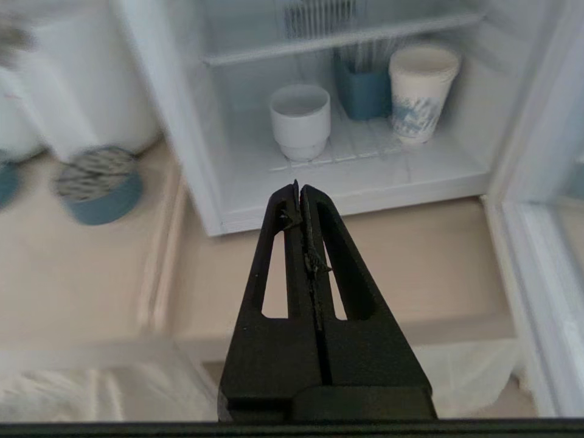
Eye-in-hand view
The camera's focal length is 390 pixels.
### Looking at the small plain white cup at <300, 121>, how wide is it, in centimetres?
That'd be about 6.9 centimetres.

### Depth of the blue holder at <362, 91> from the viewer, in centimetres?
49.4 centimetres.

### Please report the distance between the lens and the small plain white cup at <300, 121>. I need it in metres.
I'd estimate 0.450 metres.

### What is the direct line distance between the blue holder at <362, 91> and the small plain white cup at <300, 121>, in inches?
Straight line: 4.2 inches.

